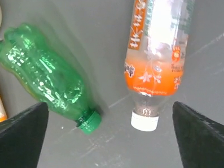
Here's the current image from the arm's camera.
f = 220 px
Please estimate the fingertips' distance from the green bottle at (45, 77). [inches]

5.3

